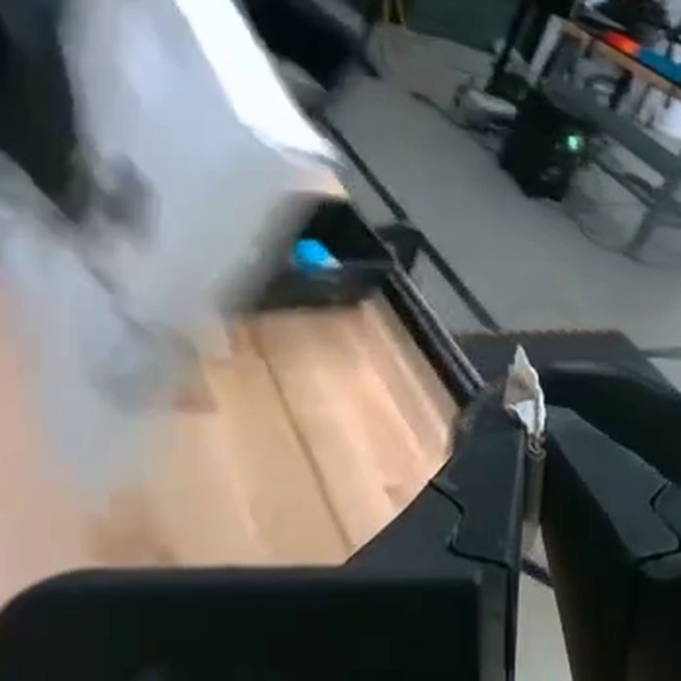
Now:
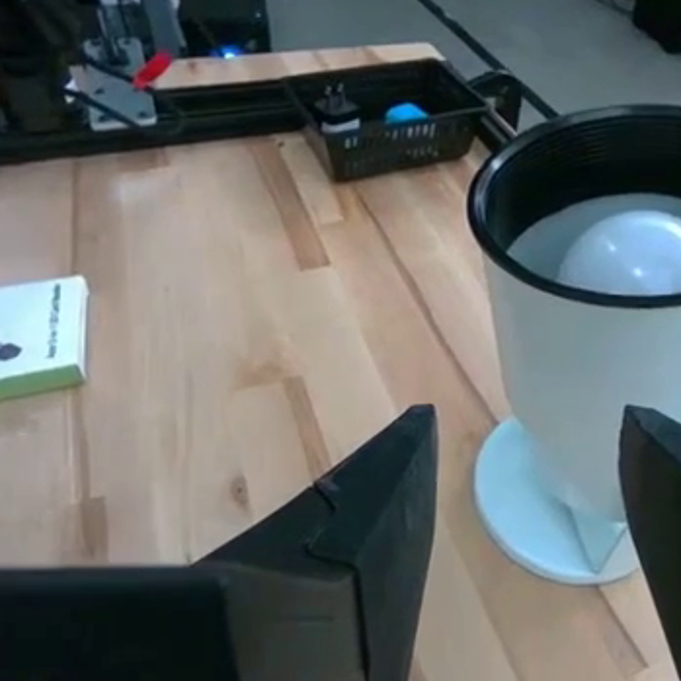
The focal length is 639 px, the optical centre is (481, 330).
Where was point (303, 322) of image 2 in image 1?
[181, 481]
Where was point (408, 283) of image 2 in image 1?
[300, 443]
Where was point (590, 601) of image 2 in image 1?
out of view
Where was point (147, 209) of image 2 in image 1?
[1, 315]
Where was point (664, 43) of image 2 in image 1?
[524, 187]
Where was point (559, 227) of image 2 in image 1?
hidden
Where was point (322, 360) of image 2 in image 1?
[201, 531]
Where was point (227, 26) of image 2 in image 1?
hidden
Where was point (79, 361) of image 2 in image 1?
out of view
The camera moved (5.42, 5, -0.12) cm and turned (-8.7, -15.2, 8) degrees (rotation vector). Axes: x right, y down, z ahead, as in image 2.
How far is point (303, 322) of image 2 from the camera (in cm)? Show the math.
In image 1: (181, 481)
Lens distortion: small
Without the rotation = (181, 481) rotated by (8.7, 15.2, -8) degrees = (388, 398)
Parallax in x = 388 - 303 = 85 px
Pixels from centre = 388 - 481 = -93 px
Depth = (focal length × move right - pixels from centre × move ahead) / parallax = (639 × 5.42 - (-93) × (-0.12)) / 85 = (3463.38 - 11.16) / 85 = 3452.22 / 85 = 40.6 cm
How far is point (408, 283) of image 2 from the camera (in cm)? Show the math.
In image 1: (300, 443)
Lens distortion: small
Without the rotation = (300, 443) rotated by (8.7, 15.2, -8) degrees = (485, 354)
Parallax in x = 485 - 408 = 77 px
Pixels from centre = 485 - 481 = 4 px
Depth = (focal length × move right - pixels from centre × move ahead) / parallax = (639 × 5.42 - 4 × (-0.12)) / 77 = (3463.38 - (-0.48)) / 77 = 3463.86 / 77 = 45.0 cm
